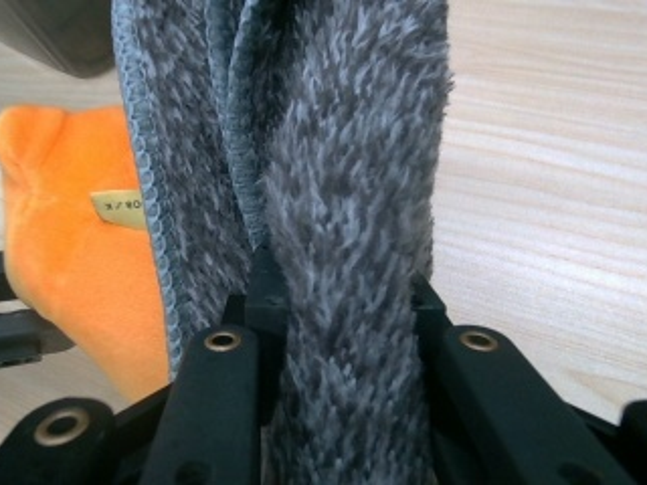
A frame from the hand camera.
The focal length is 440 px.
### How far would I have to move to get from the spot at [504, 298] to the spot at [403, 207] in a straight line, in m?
around 0.150m

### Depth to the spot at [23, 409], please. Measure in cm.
around 20.2cm

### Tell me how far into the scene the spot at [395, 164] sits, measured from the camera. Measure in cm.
around 7.2cm

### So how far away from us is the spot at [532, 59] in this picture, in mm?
around 263mm

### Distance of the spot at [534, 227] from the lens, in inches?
around 8.6in

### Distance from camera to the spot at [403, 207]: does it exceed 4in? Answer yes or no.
no

